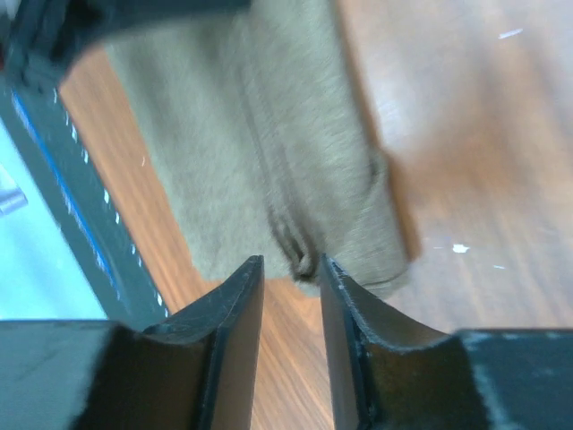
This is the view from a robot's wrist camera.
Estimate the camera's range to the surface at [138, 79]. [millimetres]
266 mm

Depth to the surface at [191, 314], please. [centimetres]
8.4 cm

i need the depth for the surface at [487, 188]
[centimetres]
17.5 cm

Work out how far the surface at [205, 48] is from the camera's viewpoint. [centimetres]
22.3 cm

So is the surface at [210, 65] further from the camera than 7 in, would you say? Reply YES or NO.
YES

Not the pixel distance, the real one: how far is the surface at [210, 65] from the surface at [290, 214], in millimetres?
110 mm

